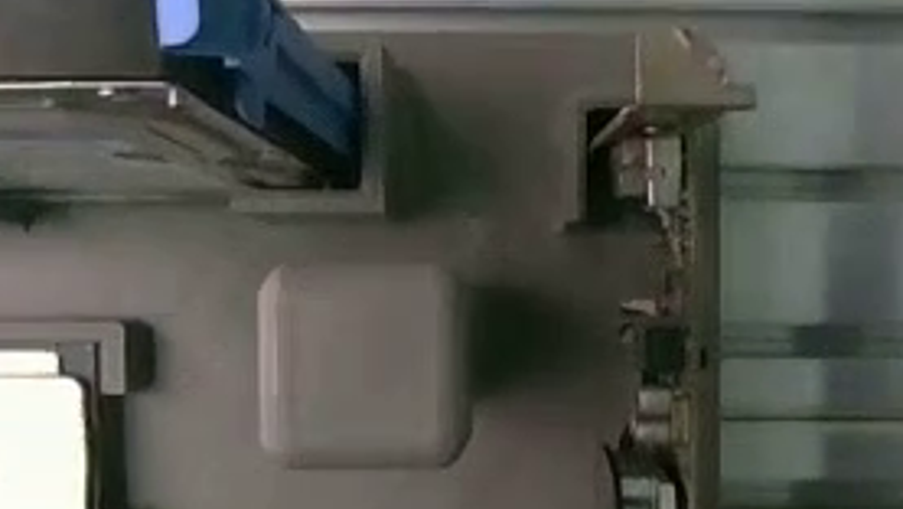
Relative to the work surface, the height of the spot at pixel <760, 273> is 0.0 centimetres.
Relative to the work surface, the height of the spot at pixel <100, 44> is 15.7 centimetres.
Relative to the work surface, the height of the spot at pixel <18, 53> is 15.6 centimetres.
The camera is 32.6 centimetres above the work surface.
